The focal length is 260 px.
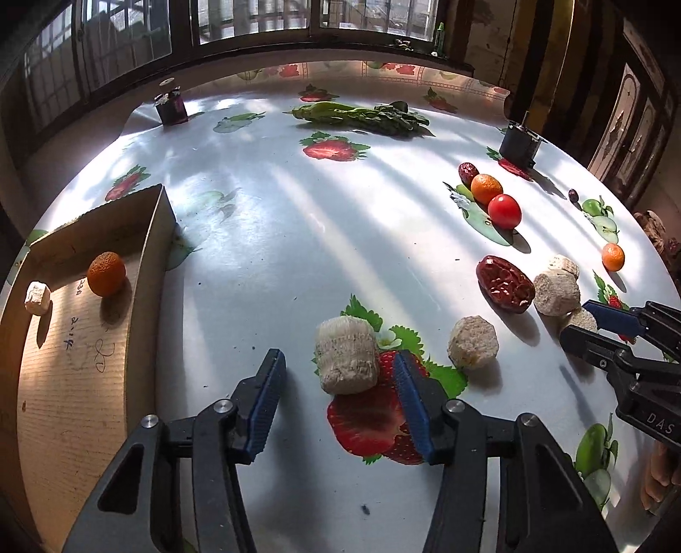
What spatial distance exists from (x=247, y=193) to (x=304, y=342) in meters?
0.143

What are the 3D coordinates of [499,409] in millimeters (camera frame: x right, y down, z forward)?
(86, 66, 110)

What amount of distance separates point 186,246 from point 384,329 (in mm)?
149

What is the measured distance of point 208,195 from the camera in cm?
20.3

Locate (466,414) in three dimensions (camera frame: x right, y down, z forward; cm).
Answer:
(4.1, 4.1, 7.0)

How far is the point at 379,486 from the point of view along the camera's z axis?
0.298 feet

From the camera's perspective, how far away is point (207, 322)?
0.439 ft

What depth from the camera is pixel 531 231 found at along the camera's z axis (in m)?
0.201

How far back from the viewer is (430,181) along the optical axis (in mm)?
230

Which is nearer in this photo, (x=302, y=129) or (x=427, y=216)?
(x=427, y=216)

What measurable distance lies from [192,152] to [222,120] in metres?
0.128

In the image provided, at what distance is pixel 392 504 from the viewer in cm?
8.5

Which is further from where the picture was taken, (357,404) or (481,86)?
(481,86)

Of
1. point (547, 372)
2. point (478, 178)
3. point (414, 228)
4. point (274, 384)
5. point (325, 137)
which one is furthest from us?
point (325, 137)

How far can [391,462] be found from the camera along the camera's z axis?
98 mm

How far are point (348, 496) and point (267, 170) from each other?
256 millimetres

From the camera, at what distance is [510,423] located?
68mm
